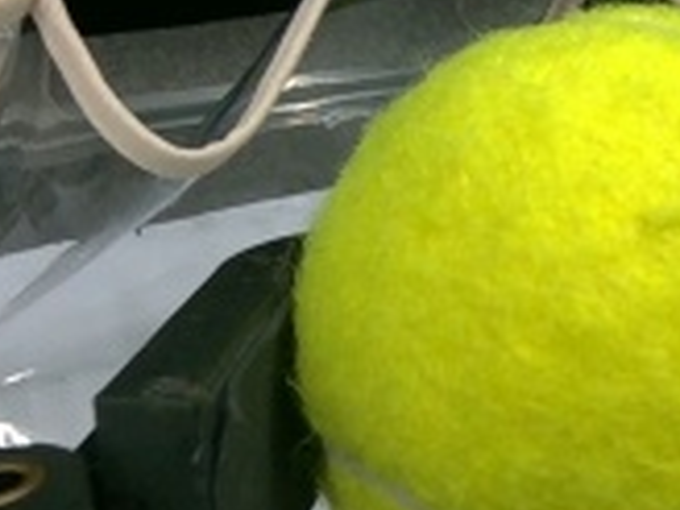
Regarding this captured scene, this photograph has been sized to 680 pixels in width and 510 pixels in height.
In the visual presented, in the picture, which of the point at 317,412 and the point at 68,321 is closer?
the point at 317,412

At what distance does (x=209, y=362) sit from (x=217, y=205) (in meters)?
0.374

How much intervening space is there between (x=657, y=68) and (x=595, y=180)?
0.041ft

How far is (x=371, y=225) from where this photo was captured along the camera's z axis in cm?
7.9

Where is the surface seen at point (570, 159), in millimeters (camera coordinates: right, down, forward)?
(18, -8, 70)

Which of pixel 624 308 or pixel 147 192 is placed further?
pixel 147 192

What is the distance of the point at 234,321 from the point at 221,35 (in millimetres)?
1325

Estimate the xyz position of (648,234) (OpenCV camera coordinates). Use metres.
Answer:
(0.024, -0.002, 0.066)

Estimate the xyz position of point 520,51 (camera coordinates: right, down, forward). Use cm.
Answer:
(1.6, -1.8, 7.8)

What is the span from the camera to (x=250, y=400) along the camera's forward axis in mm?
78

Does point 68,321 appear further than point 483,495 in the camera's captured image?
Yes

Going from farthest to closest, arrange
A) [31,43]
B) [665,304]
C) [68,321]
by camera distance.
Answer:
[68,321] > [31,43] > [665,304]

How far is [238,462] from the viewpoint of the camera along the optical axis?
0.076m

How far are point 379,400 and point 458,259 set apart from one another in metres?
0.014

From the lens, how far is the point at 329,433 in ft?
0.272

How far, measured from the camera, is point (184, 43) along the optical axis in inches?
53.14

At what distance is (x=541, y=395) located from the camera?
0.068 metres

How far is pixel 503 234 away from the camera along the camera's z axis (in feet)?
0.231

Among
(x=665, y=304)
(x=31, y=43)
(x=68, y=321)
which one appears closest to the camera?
(x=665, y=304)

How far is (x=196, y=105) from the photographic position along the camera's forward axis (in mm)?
1282

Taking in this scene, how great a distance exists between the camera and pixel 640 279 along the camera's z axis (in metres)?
0.066

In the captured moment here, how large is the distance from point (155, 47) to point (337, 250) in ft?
4.311
